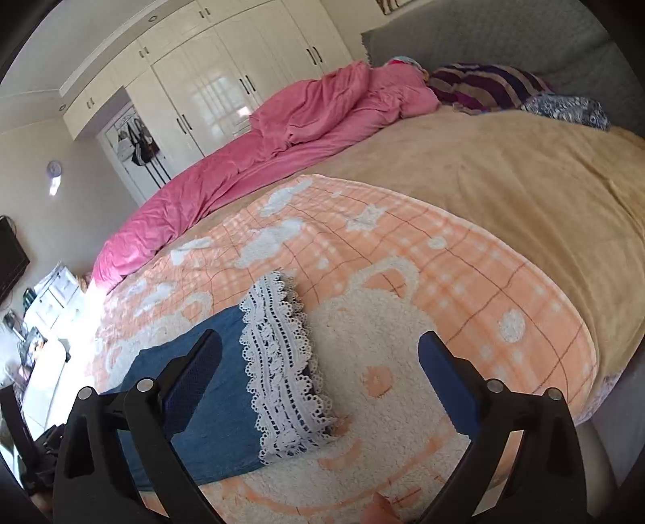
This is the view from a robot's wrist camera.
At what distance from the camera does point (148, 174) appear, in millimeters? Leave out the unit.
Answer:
2691
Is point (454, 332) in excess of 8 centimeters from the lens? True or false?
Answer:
true
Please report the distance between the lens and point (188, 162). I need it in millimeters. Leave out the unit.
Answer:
2320
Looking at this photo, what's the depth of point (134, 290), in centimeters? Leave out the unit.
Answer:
63.1
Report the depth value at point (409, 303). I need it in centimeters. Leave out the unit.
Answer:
21.3
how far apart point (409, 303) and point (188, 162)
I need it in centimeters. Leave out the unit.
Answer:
287.1
